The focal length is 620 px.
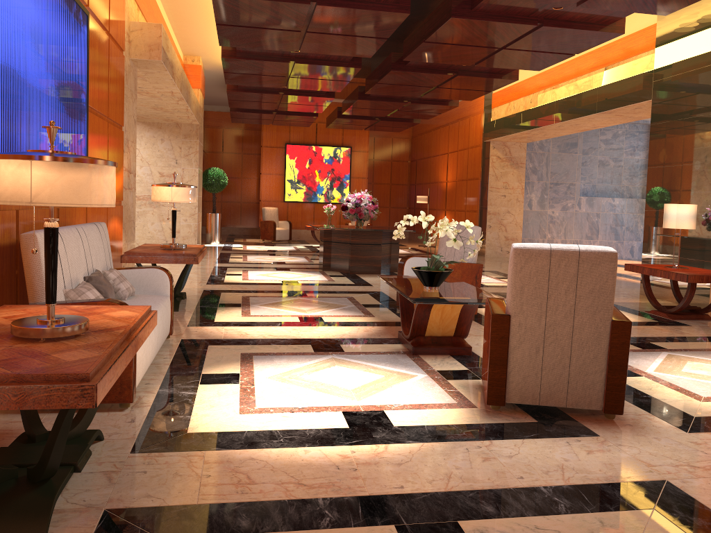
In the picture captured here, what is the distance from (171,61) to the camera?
8143 mm

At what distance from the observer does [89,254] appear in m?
4.06

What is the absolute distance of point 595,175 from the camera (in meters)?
15.4

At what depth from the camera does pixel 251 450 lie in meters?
2.81

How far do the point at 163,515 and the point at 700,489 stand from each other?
2.17 meters

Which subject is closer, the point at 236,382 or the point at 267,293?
the point at 236,382

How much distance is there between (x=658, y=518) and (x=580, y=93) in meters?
9.23

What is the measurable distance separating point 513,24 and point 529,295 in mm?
4805

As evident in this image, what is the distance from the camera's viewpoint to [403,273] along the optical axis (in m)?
6.65

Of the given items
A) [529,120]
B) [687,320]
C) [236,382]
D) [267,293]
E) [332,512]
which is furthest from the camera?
[529,120]

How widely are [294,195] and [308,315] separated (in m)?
12.3

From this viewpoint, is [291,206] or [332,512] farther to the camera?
[291,206]

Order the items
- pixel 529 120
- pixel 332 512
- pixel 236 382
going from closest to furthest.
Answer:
pixel 332 512 → pixel 236 382 → pixel 529 120

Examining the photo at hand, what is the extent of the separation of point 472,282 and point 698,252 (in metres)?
3.33

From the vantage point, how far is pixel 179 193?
6.19 meters

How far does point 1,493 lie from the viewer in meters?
2.14

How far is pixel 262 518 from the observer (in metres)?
2.22

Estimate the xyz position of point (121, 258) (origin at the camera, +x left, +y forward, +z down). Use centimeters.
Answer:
(223, 586, 16)

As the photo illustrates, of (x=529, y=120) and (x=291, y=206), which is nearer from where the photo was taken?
(x=529, y=120)

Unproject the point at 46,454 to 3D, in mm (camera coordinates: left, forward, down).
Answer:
(1088, 2164, 749)

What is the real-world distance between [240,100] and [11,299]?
10.4 metres

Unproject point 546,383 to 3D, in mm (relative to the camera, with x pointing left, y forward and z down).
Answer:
(-1054, 3403, 783)

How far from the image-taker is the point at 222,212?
20184 millimetres
